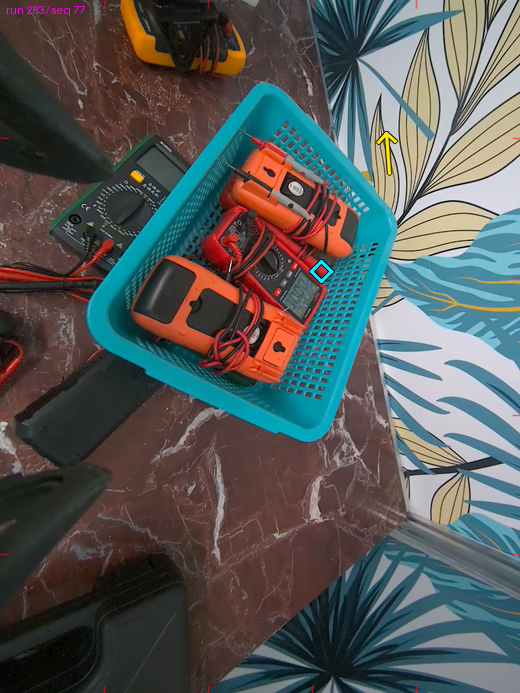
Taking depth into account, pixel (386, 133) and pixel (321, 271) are 29 centimetres apart.
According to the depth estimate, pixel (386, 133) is 48 centimetres from the camera.
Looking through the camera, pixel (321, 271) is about 43 centimetres away.
